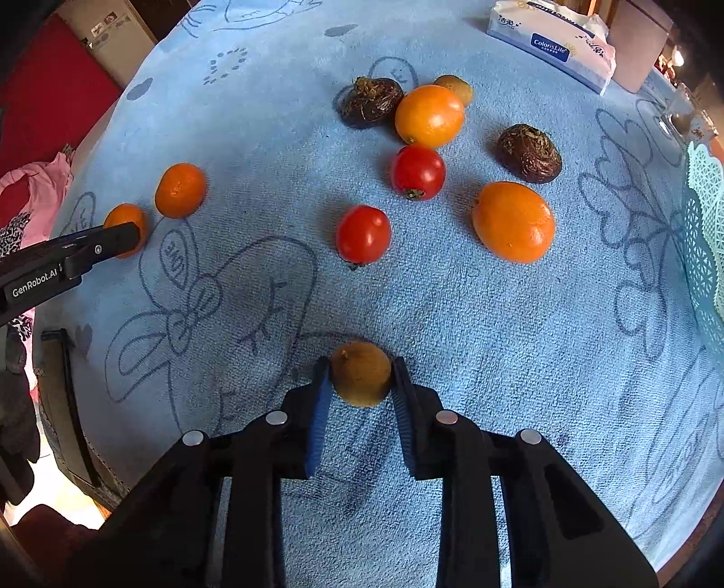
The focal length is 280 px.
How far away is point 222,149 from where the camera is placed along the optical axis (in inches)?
6.61

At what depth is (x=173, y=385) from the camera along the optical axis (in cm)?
13.5

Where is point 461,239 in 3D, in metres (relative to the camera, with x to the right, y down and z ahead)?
(0.051, -0.029, 0.131)

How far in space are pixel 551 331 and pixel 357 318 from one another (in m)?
0.099

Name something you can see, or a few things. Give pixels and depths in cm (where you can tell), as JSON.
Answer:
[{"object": "kiwi", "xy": [361, 373], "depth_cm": 10.8}, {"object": "basket", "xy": [704, 226]}]

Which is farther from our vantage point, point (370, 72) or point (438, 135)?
point (370, 72)

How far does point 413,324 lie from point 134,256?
0.682 feet

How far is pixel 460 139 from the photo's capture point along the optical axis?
0.142 metres

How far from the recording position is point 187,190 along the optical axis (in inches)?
5.64

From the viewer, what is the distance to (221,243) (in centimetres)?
15.2

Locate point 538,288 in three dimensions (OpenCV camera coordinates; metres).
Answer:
(0.090, -0.004, 0.120)

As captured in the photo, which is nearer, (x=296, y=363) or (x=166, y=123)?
(x=296, y=363)

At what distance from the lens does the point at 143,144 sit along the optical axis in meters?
0.172

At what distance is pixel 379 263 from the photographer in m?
0.135

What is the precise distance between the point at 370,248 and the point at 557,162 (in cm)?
12.0

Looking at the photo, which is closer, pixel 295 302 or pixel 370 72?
pixel 295 302

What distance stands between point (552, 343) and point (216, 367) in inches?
6.91

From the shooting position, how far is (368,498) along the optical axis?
0.356 ft
